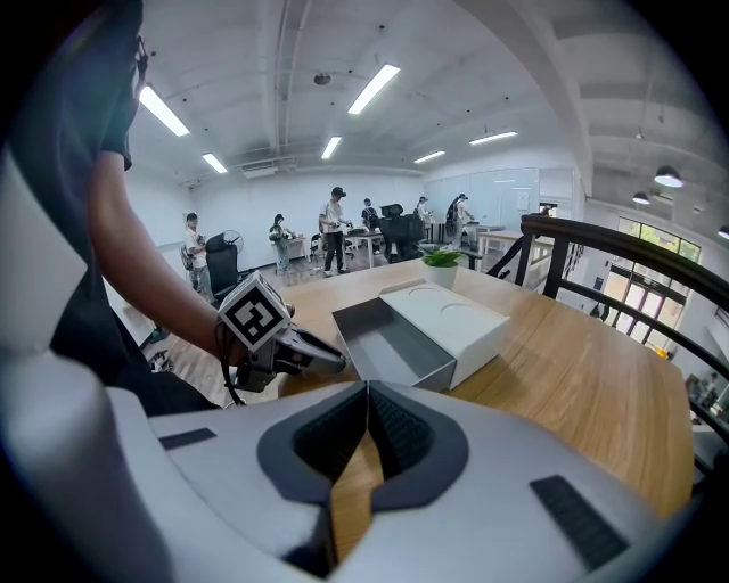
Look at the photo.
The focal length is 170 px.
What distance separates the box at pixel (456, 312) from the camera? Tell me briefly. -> 0.30 meters or so.
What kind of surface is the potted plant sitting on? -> A light wooden table
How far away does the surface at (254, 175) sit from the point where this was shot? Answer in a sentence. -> It's roughly 4.13 meters from the lens.
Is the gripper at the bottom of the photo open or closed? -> The gripper's jaws look closed at their tips, with a gap between them nearer the base.
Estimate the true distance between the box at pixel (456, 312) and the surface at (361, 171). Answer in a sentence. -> I get 6.55 meters.
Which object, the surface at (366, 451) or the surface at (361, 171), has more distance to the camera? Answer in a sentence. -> That's the surface at (361, 171).
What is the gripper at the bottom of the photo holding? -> It doesn't appear to be holding anything.
